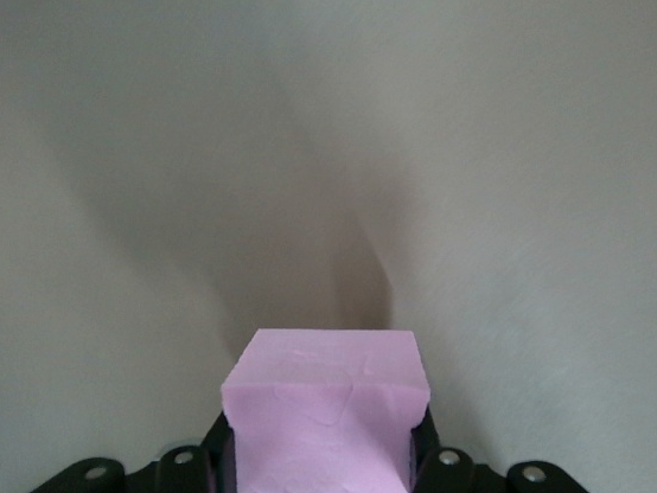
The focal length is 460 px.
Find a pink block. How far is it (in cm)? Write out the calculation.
Position in the image: (325, 403)
Endpoints: (235, 434), (409, 434)
Size in the image = 409 - 235 = 174 px
True size: about 5.1 cm
Depth = focal length * true size / size in the image = 460 * 5.1 / 174 = 13.5 cm
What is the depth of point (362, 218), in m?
0.196
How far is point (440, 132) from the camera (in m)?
0.185
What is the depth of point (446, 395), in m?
0.216
